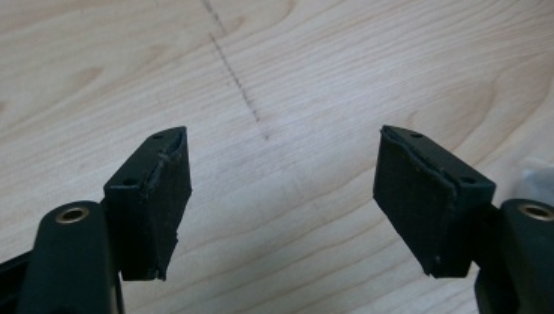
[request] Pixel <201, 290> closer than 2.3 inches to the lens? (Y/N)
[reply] N
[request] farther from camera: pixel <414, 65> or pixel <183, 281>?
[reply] pixel <414, 65>
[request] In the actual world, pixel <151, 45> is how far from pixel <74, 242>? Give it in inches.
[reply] 5.6
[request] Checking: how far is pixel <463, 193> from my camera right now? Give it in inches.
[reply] 2.7
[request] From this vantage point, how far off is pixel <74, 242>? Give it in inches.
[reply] 2.3
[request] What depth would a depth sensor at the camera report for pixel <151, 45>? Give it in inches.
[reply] 6.9
